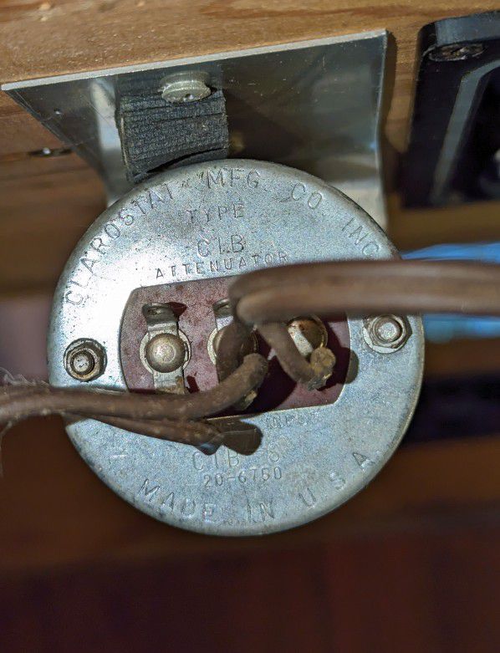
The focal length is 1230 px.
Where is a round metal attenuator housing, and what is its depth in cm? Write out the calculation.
Location: (212, 249)
Edge pixels: (172, 169), (299, 523)
Size in pixels = √((299 − 172)² + (523 − 169)²) = 376 px
Physical size ≈ 5.9 cm
Depth = focal length × physical size / size in pixels = 1230 × 5.9 / 376 = 19.3 cm
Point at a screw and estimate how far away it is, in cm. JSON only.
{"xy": [456, 52], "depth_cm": 18.9}
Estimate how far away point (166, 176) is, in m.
0.195
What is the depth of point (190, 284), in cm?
19.4
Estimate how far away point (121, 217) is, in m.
0.195
